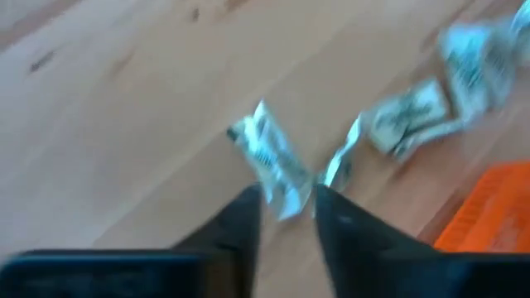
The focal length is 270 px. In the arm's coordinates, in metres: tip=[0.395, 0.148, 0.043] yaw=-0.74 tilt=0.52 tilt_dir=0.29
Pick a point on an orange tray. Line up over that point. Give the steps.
Orange tray: at (489, 227)
Going straight down, the gripper lands at: (268, 193)
Offset right in the picture ≈ 0.124 m
Offset up in the picture ≈ -0.021 m
Picture right, in the arm's axes = (cos(yaw), sin(yaw)) = (cos(-0.74), sin(-0.74)) = (0.738, -0.674)
Picture up, in the arm's axes = (-sin(yaw), cos(yaw)) = (0.674, 0.738)
Move = offset right * picture right + offset up * picture up = 0.124 * (0.738, -0.674) + (-0.021) * (0.674, 0.738) = (0.077, -0.099) m
Goal = tip + move = (0.395, 0.148) + (0.077, -0.099) = (0.472, 0.049) m
Distance to move = sqrt(0.077^2 + (-0.099)^2) = 0.125 m
Lined up already (within 0.02 m)? 0.125 >= 0.02, so no
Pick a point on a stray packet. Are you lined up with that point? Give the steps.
Stray packet: at (257, 135)
Going straight down, the gripper lands at: (268, 193)
Offset right in the picture ≈ -0.006 m
Offset up in the picture ≈ 0.031 m
Picture right, in the arm's axes = (cos(yaw), sin(yaw)) = (cos(-0.74), sin(-0.74)) = (0.738, -0.674)
Picture up, in the arm's axes = (-sin(yaw), cos(yaw)) = (0.674, 0.738)
Move = offset right * picture right + offset up * picture up = -0.006 * (0.738, -0.674) + 0.031 * (0.674, 0.738) = (0.016, 0.027) m
Goal = tip + move = (0.395, 0.148) + (0.016, 0.027) = (0.411, 0.175) m
Distance to move = sqrt(0.016^2 + 0.027^2) = 0.031 m
Lined up (within 0.02 m)? 0.031 >= 0.02, so no
